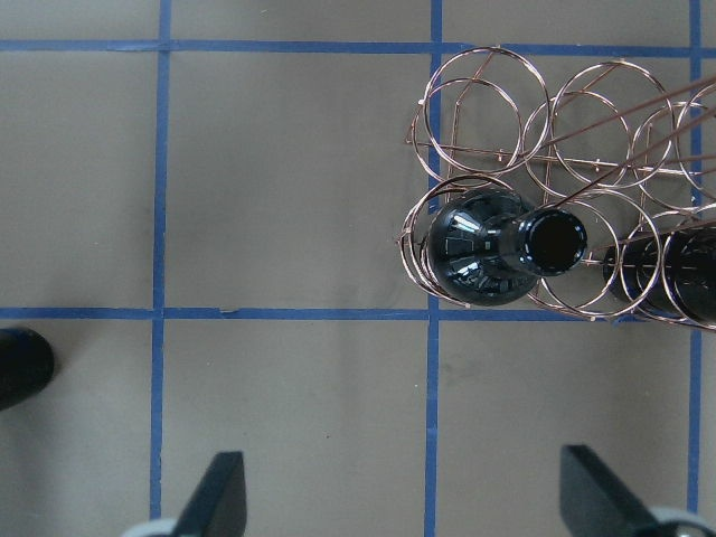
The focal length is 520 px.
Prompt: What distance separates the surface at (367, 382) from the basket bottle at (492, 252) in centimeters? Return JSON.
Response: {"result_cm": 23.7}

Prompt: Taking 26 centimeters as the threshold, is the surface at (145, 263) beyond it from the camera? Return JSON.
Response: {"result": true}

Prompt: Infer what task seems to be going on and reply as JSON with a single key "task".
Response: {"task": "placing bottles into or removing them from a wire rack"}

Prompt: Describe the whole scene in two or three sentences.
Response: A copper-coloured wire rack with circular rings stands at the upper right, holding dark bottles. Another dark, rounded object is partly visible at the left edge, and the grey surface below is marked with a grid of blue lines. Two blurry dark gripper fingers show at the bottom of the view.

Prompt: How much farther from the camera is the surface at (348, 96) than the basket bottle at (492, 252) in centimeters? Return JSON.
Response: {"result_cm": 20.0}

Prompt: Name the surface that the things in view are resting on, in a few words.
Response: A grey surface with a blue tape grid

